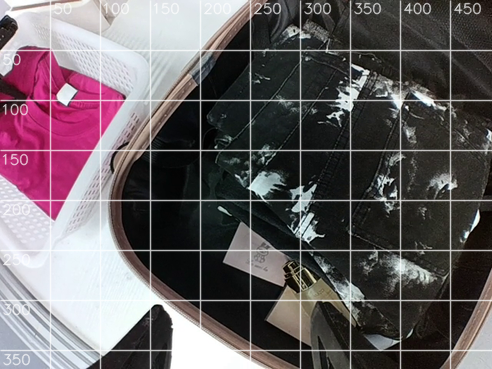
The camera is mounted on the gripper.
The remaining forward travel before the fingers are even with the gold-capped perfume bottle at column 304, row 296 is 10.4 centimetres.
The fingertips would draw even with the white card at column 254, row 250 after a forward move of 16.4 centimetres.
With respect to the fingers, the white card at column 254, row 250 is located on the right.
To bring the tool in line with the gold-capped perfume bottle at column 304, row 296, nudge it right.
